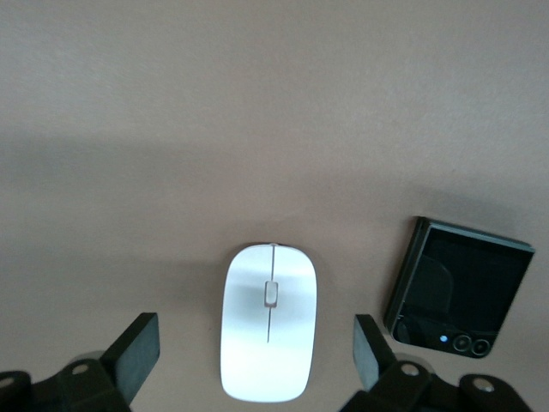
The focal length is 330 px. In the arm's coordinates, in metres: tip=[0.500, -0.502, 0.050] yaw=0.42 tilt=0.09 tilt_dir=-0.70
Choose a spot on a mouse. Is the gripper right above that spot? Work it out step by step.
Mouse: at (268, 319)
Spot straight below the gripper: (257, 305)
Offset right in the image ≈ 0.006 m
Offset up in the image ≈ -0.008 m
Image right, in the arm's axes = (cos(yaw), sin(yaw)) = (cos(0.42), sin(0.42)) = (0.913, 0.408)
Image up, in the arm's axes = (-sin(yaw), cos(yaw)) = (-0.408, 0.913)
Move = offset right × image right + offset up × image up = 0.006 × (0.913, 0.408) + (-0.008) × (-0.408, 0.913) = (0.009, -0.005) m
New position = tip + move = (0.500, -0.502) + (0.009, -0.005) = (0.509, -0.507) m
Length of the move = √(0.009² + (-0.005)²) = 0.010 m
Lined up (within 0.02 m)? 0.010 < 0.02, so yes
